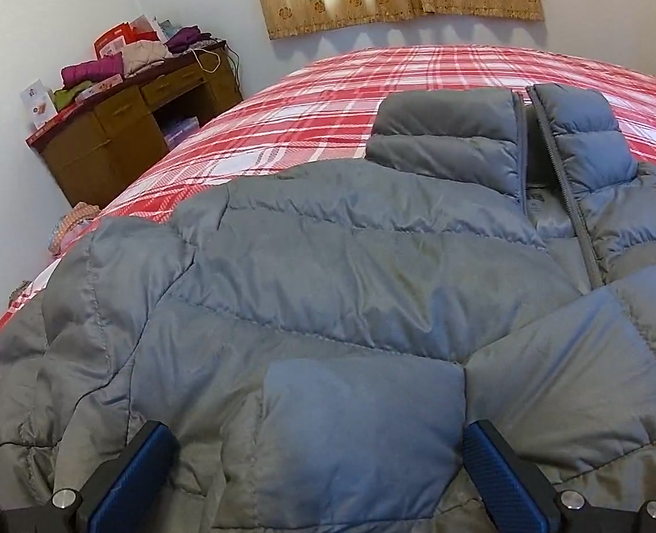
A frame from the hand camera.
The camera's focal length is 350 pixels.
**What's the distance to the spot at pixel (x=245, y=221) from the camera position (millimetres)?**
160mm

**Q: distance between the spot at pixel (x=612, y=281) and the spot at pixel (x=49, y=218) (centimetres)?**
202.9cm

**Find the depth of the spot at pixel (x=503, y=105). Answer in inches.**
6.7in

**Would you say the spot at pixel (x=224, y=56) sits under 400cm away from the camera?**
yes

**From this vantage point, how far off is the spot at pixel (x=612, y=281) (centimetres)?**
11.5cm

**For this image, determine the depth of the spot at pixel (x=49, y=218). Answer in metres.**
1.390m

